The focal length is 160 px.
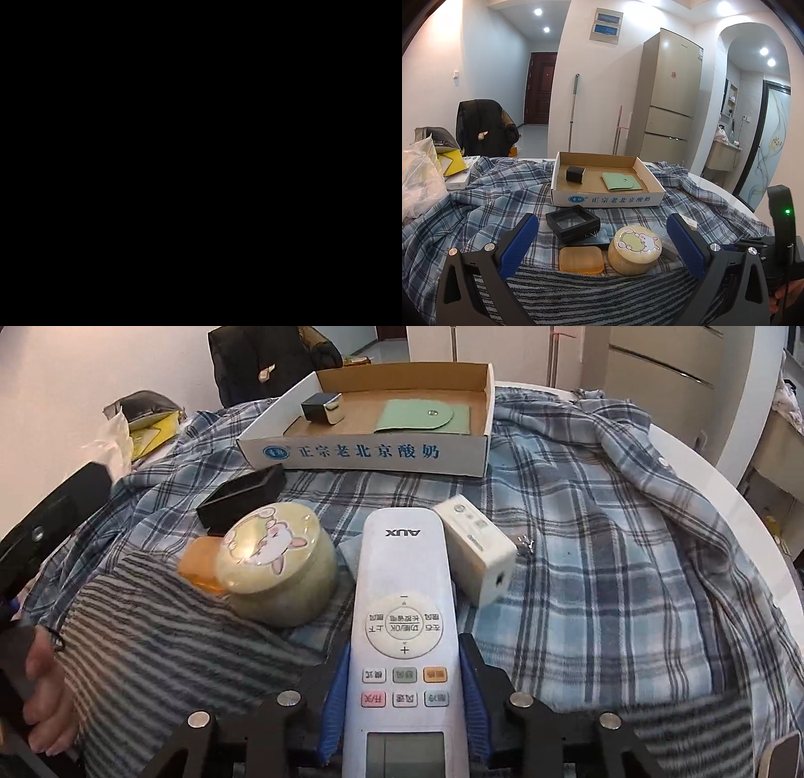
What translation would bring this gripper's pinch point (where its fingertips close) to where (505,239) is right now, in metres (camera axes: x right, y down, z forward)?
(-0.056, 0.006, -0.061)

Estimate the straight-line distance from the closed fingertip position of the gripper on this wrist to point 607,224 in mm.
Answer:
154

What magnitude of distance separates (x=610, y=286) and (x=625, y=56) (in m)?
1.913

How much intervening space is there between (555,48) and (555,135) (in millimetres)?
3351

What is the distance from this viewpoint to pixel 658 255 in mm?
170

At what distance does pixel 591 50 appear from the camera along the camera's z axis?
1.330 meters

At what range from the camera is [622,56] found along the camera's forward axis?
1.391 metres

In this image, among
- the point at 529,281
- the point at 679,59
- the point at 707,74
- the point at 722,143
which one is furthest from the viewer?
the point at 722,143

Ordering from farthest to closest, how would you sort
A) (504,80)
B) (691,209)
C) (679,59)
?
(504,80) → (679,59) → (691,209)

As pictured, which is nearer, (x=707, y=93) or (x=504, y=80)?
(x=707, y=93)

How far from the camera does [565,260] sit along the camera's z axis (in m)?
0.175

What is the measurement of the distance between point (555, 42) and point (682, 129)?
13.537 feet

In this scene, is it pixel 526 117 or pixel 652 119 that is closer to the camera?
pixel 652 119

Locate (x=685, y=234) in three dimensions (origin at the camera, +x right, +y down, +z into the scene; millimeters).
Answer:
(51, 40, 79)

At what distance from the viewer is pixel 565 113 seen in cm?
161.1

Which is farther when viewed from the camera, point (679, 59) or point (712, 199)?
point (679, 59)

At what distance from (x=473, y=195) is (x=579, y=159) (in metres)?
0.298

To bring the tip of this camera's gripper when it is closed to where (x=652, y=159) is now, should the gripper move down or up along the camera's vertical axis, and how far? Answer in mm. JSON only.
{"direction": "up", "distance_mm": 131}

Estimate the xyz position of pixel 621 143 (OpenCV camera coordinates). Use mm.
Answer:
(219, -317, 1855)

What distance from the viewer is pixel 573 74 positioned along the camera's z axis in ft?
4.706

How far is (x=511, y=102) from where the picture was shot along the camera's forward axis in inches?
111.62

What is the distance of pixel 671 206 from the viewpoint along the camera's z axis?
1.147 ft

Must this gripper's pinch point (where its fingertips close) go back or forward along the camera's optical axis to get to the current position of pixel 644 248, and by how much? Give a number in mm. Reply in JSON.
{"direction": "forward", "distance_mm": 46}

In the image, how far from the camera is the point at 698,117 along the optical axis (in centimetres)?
153.6

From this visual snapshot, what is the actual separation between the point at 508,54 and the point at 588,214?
11.432 feet

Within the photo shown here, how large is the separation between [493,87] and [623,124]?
2346 millimetres

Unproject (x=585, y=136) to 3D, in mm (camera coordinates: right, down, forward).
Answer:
(-199, -375, 1762)
